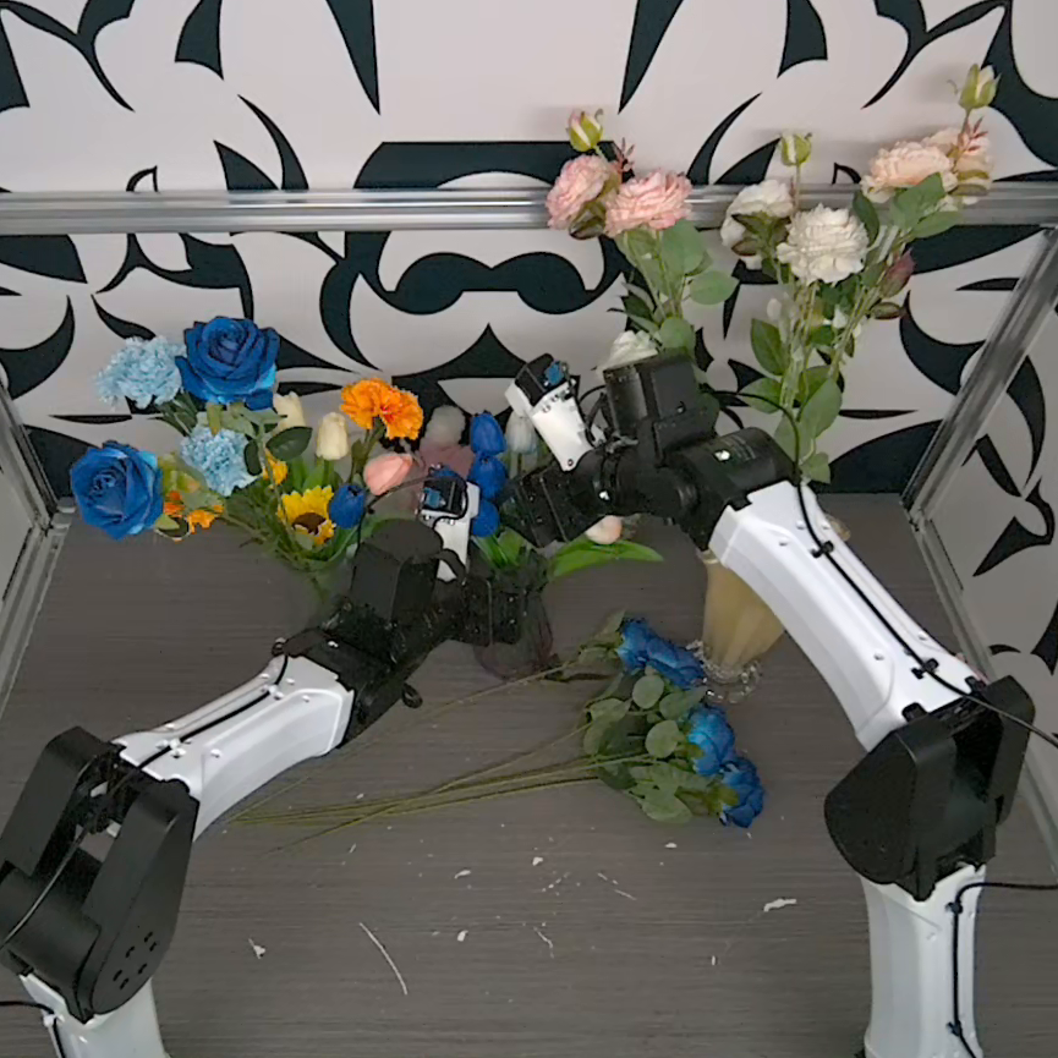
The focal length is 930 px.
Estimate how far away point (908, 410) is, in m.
1.176
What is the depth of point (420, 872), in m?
0.913
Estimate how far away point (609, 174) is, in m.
0.832
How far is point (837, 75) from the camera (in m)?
0.872
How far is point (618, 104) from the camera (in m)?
0.893
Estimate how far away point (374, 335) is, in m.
1.086
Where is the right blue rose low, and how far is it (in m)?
(708, 790), 0.932 m
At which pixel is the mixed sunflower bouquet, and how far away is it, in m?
(201, 426), 0.668 m
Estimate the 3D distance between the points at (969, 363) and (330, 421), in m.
0.799
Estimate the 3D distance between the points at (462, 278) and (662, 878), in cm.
67.3
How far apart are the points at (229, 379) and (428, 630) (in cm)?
25.4
